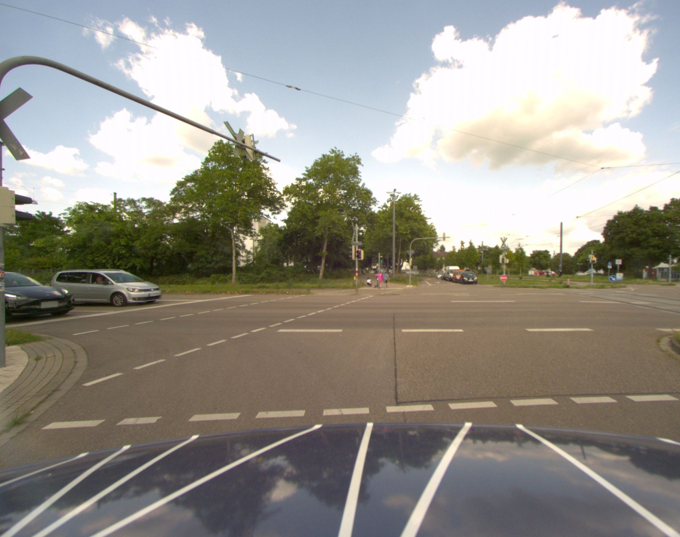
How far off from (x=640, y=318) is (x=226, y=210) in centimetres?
2922

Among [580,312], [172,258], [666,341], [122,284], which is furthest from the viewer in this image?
[172,258]

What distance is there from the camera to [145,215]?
1352 inches

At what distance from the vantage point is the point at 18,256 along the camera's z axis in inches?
1722

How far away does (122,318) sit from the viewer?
11271 mm

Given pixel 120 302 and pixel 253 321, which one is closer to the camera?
pixel 253 321

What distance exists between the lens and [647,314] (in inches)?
359

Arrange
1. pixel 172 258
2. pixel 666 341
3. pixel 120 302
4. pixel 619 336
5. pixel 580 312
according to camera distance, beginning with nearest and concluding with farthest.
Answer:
pixel 666 341
pixel 619 336
pixel 580 312
pixel 120 302
pixel 172 258

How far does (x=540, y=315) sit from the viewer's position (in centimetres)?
924

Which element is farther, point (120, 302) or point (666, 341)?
point (120, 302)

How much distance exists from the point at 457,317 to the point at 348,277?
33.0 m

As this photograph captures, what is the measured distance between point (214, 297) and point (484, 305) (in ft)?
50.6

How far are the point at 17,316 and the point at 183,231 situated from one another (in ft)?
89.0

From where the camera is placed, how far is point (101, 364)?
232 inches

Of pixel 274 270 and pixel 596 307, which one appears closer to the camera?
pixel 596 307

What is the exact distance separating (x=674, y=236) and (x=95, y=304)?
64763mm

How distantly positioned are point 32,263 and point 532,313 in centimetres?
6935

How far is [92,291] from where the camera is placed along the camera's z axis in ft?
44.9

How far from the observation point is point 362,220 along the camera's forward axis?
31050 mm

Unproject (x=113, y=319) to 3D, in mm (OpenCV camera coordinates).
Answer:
(-7970, 1823, 11258)

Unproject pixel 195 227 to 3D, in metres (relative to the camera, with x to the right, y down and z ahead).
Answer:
(-14.73, -4.19, 32.19)

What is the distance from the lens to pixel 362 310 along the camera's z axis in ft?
38.5

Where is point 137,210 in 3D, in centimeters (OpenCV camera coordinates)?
(-2257, -648, 3589)
